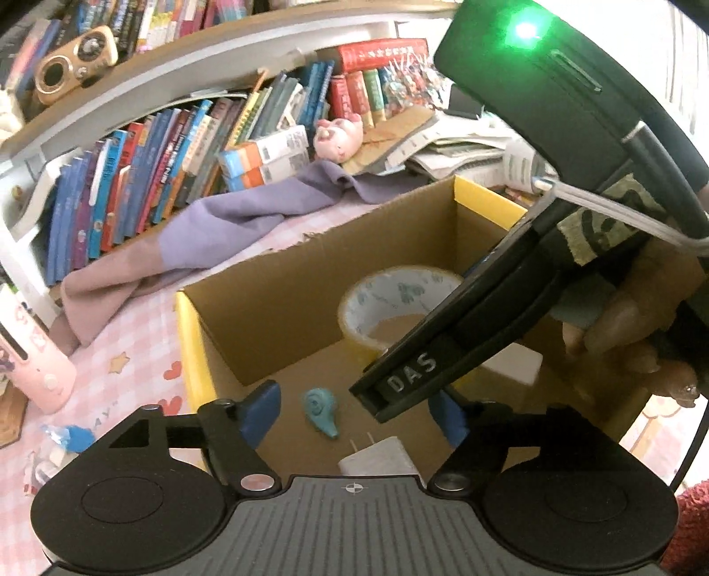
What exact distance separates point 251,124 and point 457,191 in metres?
0.410

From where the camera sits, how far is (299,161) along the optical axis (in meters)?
0.520

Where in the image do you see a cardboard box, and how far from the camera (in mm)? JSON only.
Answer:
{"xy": [284, 310], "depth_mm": 249}

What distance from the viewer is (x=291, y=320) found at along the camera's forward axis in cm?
25.7

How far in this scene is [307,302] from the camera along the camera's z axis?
0.835ft

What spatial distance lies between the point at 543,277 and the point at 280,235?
42.9cm

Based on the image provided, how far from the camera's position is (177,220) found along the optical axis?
1.332ft

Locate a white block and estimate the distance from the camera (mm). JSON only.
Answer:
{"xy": [514, 368], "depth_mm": 191}

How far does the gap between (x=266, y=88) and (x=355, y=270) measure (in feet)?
1.446

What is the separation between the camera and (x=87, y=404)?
0.284 m

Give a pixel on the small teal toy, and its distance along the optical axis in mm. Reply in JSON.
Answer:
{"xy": [320, 412], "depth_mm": 241}

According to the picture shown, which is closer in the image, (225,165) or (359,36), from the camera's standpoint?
(225,165)

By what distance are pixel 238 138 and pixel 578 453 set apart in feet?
1.930

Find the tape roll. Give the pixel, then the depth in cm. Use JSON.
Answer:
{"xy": [395, 306], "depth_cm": 24.3}

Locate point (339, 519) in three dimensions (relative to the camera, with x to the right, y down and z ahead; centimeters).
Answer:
(-0.3, 3.8, 5.0)

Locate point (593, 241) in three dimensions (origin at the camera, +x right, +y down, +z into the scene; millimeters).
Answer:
(60, -16, 66)

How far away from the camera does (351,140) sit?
1.633 feet

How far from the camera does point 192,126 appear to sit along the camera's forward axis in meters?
0.440

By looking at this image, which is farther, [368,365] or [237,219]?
[237,219]

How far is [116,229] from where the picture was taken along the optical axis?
465 mm

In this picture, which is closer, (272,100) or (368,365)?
(368,365)

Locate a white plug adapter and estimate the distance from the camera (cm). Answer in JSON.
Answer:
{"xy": [377, 459], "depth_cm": 18.9}
